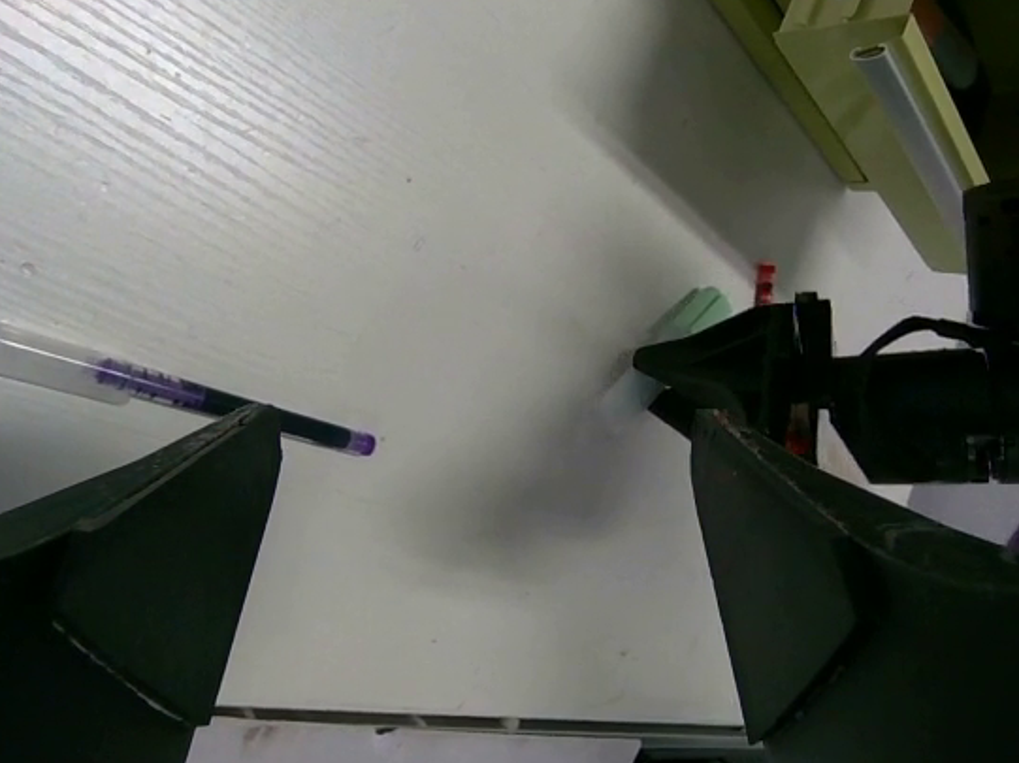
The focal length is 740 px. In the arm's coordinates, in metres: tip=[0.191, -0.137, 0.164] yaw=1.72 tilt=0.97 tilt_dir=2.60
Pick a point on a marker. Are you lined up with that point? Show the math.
Marker: pixel (25, 357)
Where the gripper would land, going straight down: (198, 326)
Error right in the image ≈ -0.053 m
Error up in the image ≈ -0.003 m
Image right, in the arm's axes = (cos(yaw), sin(yaw)) = (cos(1.72), sin(1.72)) = (-0.149, 0.989)
Image up, in the arm's axes = (-sin(yaw), cos(yaw)) = (-0.989, -0.149)
Move = error right * image right + error up * image up = -0.053 * (-0.149, 0.989) + (-0.003) * (-0.989, -0.149) = (0.011, -0.052) m
New position = tip + move = (0.191, -0.137) + (0.011, -0.052) = (0.202, -0.189) m
Distance to move = sqrt(0.011^2 + (-0.052)^2) = 0.053 m
Lined up (within 0.02 m)? 0.053 >= 0.02, so no
